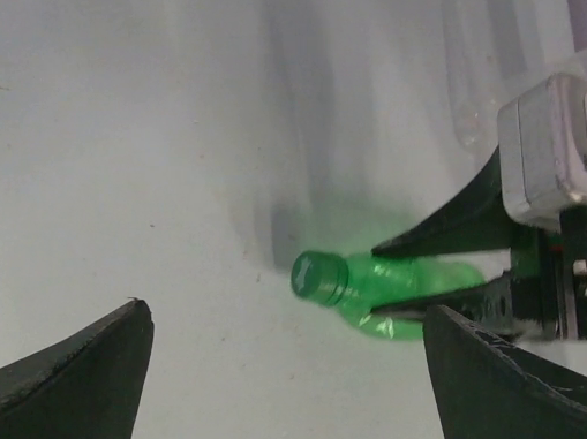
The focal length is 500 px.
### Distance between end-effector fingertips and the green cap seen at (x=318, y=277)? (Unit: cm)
12.4 cm

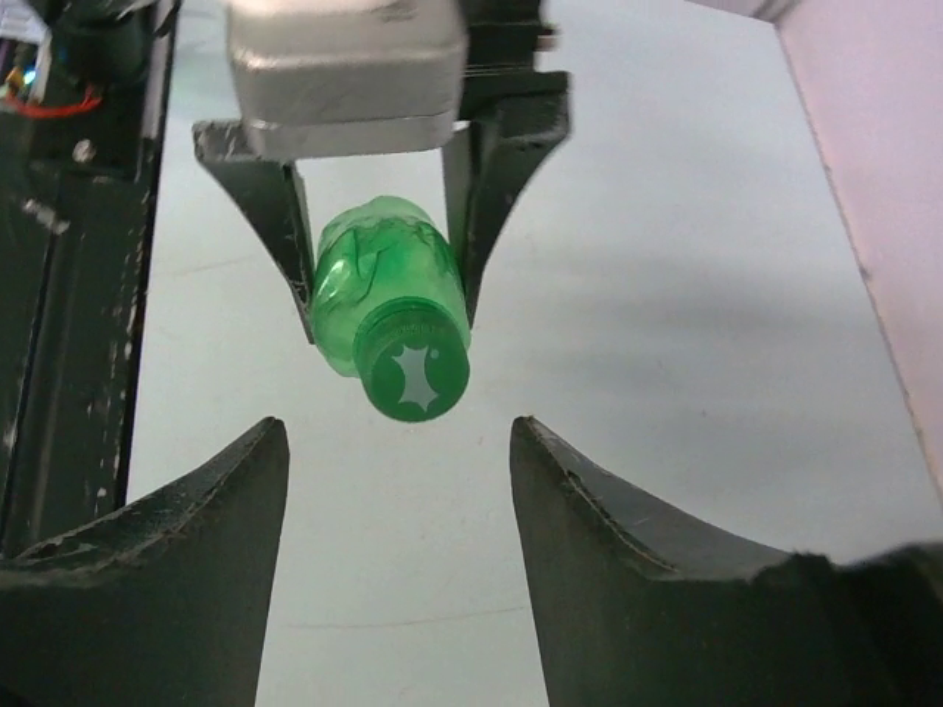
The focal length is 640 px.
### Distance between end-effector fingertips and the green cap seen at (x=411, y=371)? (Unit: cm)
2.5 cm

